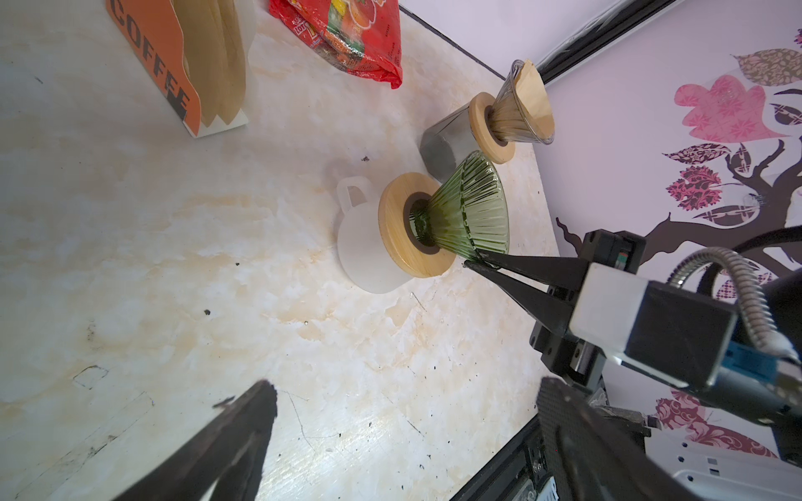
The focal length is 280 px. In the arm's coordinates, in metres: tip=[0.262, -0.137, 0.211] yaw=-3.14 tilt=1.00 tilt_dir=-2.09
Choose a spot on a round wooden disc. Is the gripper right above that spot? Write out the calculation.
Round wooden disc: at (499, 152)
Going straight down, the gripper lands at: (258, 369)
Gap right in the picture ≈ 0.248 m
Gap up in the picture ≈ 0.259 m
Picture right, in the arm's axes = (cos(yaw), sin(yaw)) = (cos(-3.14), sin(-3.14)) = (-1.000, -0.002)
Picture up, in the arm's axes = (-sin(yaw), cos(yaw)) = (0.002, -1.000)
Move = gap right × picture right + gap up × picture up = 0.248 × (-1.000, -0.002) + 0.259 × (0.002, -1.000) = (-0.247, -0.259) m
Target = tip + move = (0.262, -0.137) + (-0.247, -0.259) = (0.015, -0.396) m
Length of the move = √((-0.247)² + (-0.259)²) = 0.358 m
Lined up (within 0.02 m)? 0.358 ≥ 0.02, so no
